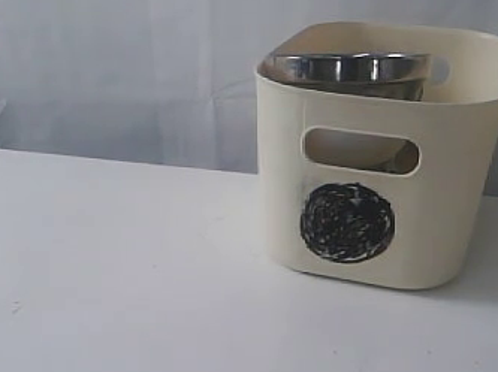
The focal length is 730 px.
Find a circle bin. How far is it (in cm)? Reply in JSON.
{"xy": [367, 221], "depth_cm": 56.9}
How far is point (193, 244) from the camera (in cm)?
65.9
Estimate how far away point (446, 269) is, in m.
0.592
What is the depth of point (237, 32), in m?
0.810
